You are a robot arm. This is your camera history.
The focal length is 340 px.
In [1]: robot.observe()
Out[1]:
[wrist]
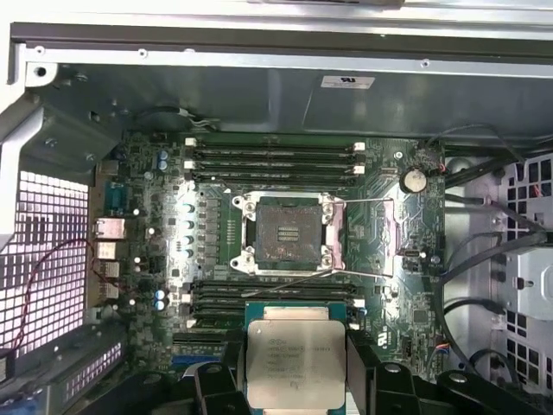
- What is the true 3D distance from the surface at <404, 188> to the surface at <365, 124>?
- 0.073 metres.
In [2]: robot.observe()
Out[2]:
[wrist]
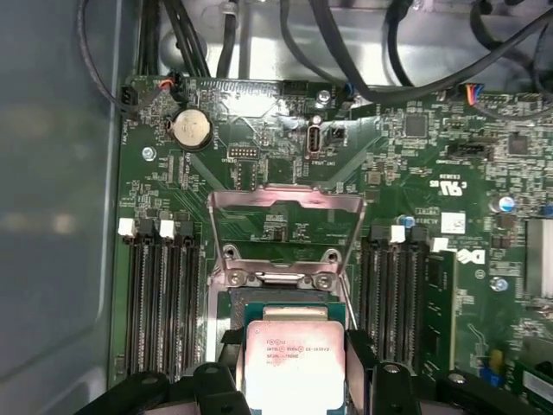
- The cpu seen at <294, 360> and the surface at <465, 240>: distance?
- 0.118 metres.
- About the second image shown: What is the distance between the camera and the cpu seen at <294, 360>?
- 0.144 metres.
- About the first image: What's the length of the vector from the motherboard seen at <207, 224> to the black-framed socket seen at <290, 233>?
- 0.075 metres.
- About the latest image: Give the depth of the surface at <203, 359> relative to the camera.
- 0.186 metres.
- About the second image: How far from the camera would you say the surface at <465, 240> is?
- 0.190 metres.
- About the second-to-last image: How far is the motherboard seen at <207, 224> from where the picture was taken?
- 0.309 metres.
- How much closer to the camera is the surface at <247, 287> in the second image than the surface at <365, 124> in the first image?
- 0.104 metres.
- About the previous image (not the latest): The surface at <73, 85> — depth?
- 0.189 metres.
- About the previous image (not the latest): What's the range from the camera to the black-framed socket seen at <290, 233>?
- 0.309 metres.
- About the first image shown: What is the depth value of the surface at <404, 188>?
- 0.314 metres.
